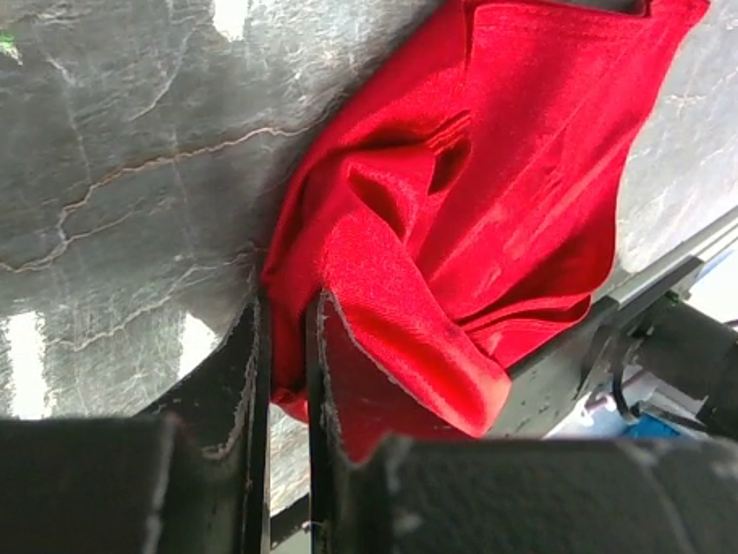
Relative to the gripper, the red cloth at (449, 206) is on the right.
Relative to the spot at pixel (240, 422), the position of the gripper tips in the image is higher.
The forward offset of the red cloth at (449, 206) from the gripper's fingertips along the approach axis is 2.1 inches.
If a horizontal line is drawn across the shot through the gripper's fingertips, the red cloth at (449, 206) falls above it.
